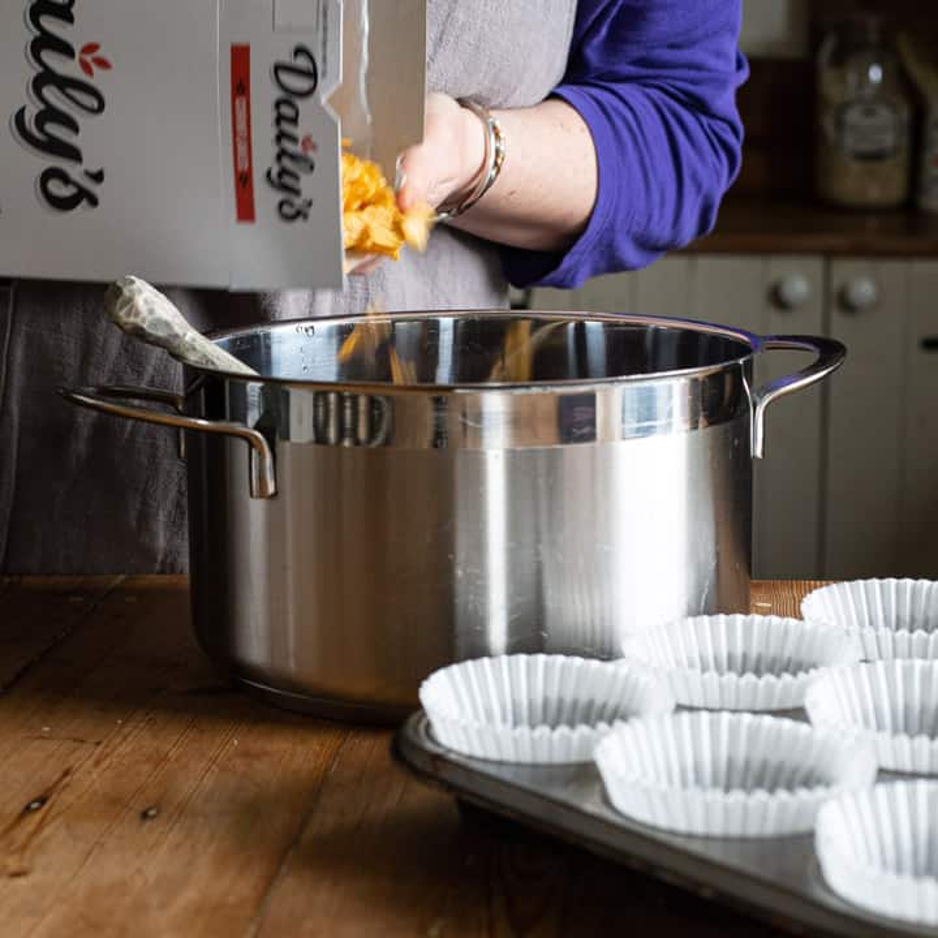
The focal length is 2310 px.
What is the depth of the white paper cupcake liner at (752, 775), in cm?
64.3
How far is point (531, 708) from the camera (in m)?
0.70
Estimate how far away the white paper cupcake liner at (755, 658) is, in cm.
73.3
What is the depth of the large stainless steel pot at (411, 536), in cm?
73.1
